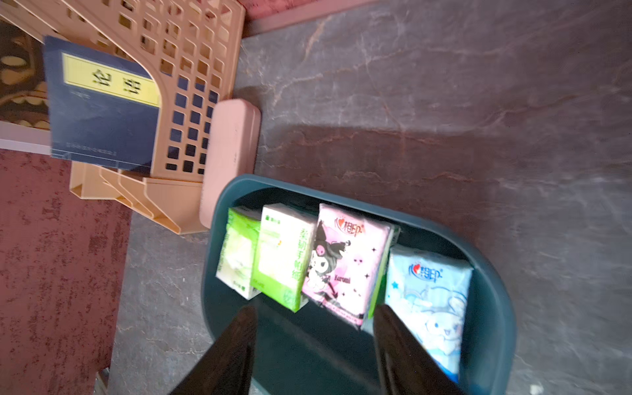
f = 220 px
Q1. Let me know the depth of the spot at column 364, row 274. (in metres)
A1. 0.152 m

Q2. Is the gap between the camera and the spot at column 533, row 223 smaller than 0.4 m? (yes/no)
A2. Yes

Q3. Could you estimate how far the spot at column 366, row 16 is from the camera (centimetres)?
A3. 22.7 cm

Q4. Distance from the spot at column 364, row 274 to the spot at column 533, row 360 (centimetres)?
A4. 12.5 cm

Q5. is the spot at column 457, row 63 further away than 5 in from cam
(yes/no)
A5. Yes

